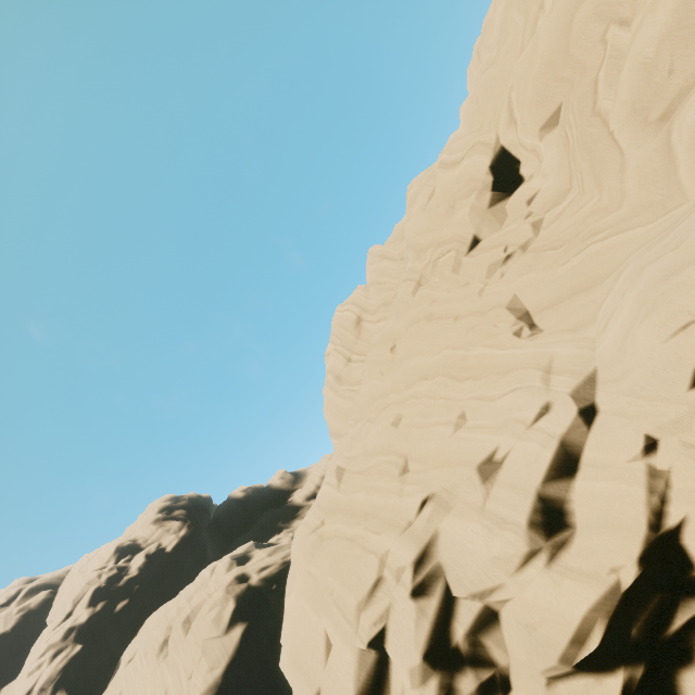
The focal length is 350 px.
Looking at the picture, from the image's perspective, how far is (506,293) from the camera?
47.6 ft

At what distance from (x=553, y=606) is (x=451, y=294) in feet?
42.0

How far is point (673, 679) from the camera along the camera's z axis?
706cm

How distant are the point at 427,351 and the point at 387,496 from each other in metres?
7.05

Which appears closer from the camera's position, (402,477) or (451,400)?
(402,477)

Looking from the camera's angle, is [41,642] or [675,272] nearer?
[675,272]

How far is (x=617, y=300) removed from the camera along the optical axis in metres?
9.84

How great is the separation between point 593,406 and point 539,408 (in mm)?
1314

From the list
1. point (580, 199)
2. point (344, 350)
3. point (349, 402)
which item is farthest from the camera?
point (344, 350)

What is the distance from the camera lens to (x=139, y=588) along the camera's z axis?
190 feet

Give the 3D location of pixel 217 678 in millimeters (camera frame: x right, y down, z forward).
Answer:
(-14249, 36308, 38156)

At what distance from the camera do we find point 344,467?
14.7m

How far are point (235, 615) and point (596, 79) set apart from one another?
5788 centimetres

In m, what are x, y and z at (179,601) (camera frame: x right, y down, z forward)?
(-23.81, 35.98, 49.31)

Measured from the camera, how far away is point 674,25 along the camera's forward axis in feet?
29.0

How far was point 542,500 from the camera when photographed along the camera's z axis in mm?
8836

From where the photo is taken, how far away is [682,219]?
29.7 ft

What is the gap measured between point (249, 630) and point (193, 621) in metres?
8.15

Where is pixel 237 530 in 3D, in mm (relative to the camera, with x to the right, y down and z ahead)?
(-24423, 40545, 77000)

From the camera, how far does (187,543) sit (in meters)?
66.1

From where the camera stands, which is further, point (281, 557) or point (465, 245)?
point (281, 557)

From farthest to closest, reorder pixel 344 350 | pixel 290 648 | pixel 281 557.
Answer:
pixel 281 557 > pixel 344 350 > pixel 290 648

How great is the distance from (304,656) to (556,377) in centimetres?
1149
